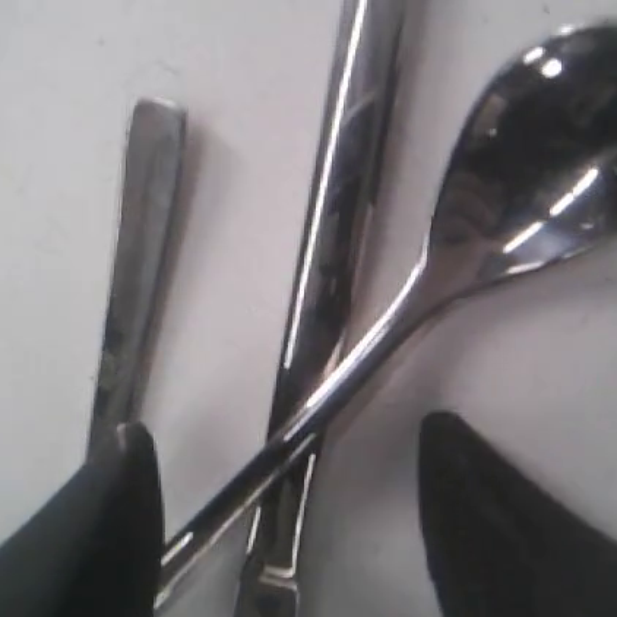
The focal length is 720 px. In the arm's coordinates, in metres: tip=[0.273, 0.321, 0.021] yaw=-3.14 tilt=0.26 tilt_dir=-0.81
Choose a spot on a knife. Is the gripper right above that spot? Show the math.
Knife: at (325, 279)
Spot straight below the gripper: (285, 490)
Error right in the picture ≈ 0.006 m
Error up in the picture ≈ 0.039 m
Picture right, in the arm's axes = (cos(yaw), sin(yaw)) = (cos(-3.14), sin(-3.14)) = (-1.000, -0.002)
Picture up, in the arm's axes = (-sin(yaw), cos(yaw)) = (0.002, -1.000)
Move = error right · picture right + error up · picture up = 0.006 · (-1.000, -0.002) + 0.039 · (0.002, -1.000) = (-0.006, -0.039) m
Target = tip + move = (0.273, 0.321) + (-0.006, -0.039) = (0.267, 0.282) m
Distance to move = √((-0.006)² + (-0.039)²) = 0.039 m
Lined up (within 0.02 m)? 0.039 ≥ 0.02, so no
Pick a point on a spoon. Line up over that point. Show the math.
Spoon: at (573, 119)
Spot straight below the gripper: (285, 490)
Error right in the picture ≈ 0.043 m
Error up in the picture ≈ 0.065 m
Picture right, in the arm's axes = (cos(yaw), sin(yaw)) = (cos(-3.14), sin(-3.14)) = (-1.000, -0.002)
Picture up, in the arm's axes = (-sin(yaw), cos(yaw)) = (0.002, -1.000)
Move = error right · picture right + error up · picture up = 0.043 · (-1.000, -0.002) + 0.065 · (0.002, -1.000) = (-0.043, -0.065) m
Target = tip + move = (0.273, 0.321) + (-0.043, -0.065) = (0.230, 0.256) m
Distance to move = √((-0.043)² + (-0.065)²) = 0.078 m
Lined up already (within 0.02 m)? 0.078 ≥ 0.02, so no
